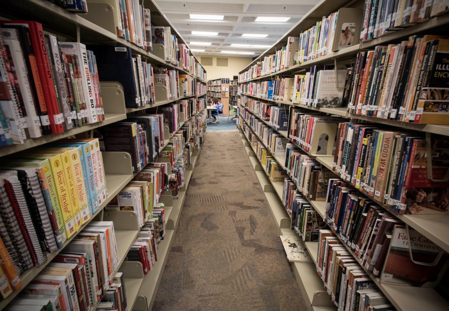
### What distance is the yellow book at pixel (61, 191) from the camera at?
28.6 inches.

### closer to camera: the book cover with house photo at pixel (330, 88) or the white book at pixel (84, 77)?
The white book.

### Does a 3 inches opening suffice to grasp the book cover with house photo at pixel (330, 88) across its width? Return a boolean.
False

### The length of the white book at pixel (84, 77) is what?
10.4 inches.

